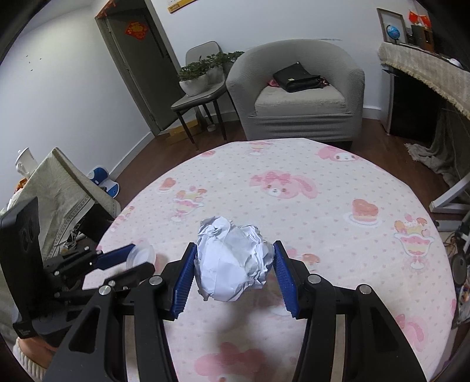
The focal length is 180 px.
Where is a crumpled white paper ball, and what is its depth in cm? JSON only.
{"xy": [231, 258], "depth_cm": 9.3}
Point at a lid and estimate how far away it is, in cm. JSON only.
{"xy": [143, 254], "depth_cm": 17.4}
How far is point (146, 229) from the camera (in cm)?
23.1
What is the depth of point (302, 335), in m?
0.101
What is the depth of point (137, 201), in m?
0.284
